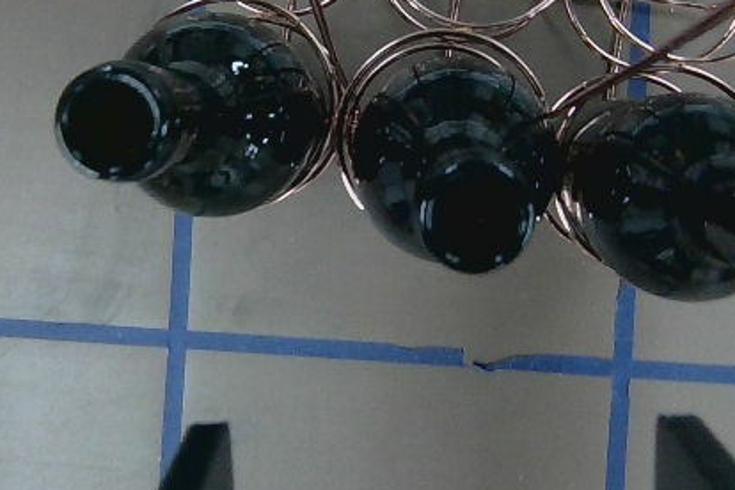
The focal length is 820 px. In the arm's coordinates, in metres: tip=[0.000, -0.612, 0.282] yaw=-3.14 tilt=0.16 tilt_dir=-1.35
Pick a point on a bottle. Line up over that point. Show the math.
Bottle: at (696, 203)
Where the gripper would land: (421, 286)
Offset right in the picture ≈ 0.079 m
Offset up in the picture ≈ 0.046 m
Picture right, in the arm's axes = (cos(yaw), sin(yaw)) = (cos(-3.14), sin(-3.14)) = (-1.000, -0.002)
Picture up, in the arm's axes = (-sin(yaw), cos(yaw)) = (0.002, -1.000)
Move = offset right × picture right + offset up × picture up = 0.079 × (-1.000, -0.002) + 0.046 × (0.002, -1.000) = (-0.079, -0.046) m
Goal = tip + move = (0.000, -0.612) + (-0.079, -0.046) = (-0.079, -0.658) m
Length of the move = √((-0.079)² + (-0.046)²) = 0.091 m
Lined up already (within 0.02 m)? 0.091 ≥ 0.02, so no
